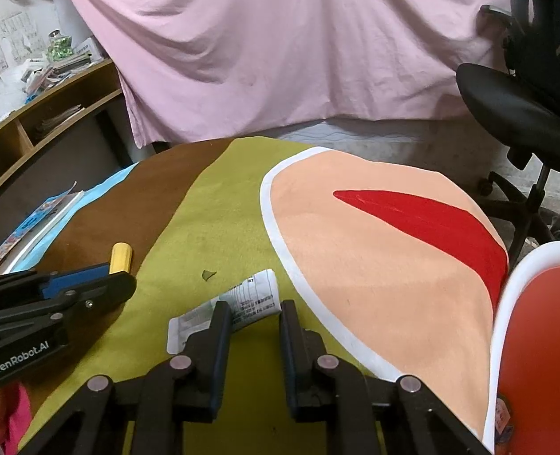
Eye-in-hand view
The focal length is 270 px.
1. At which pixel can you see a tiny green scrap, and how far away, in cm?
[207, 274], 15 centimeters
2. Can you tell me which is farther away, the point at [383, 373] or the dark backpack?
No dark backpack in view, so I can't say.
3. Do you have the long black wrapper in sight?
No.
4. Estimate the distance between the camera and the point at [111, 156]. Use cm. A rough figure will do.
Depth: 119 centimeters.
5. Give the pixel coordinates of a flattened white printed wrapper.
[256, 298]
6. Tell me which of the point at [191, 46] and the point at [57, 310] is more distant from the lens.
The point at [191, 46], it's more distant.
